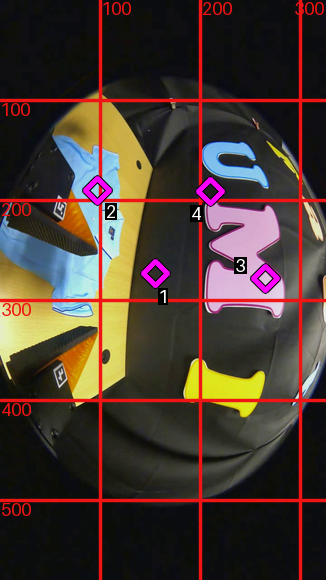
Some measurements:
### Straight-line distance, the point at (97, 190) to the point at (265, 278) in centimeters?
Roughly 60.6 centimeters.

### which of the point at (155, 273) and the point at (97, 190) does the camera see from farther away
The point at (155, 273) is the more distant one.

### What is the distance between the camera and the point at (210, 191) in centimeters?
Approximately 38.3 centimeters.

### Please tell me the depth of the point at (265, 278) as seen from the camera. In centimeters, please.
Close to 29.7 centimeters.

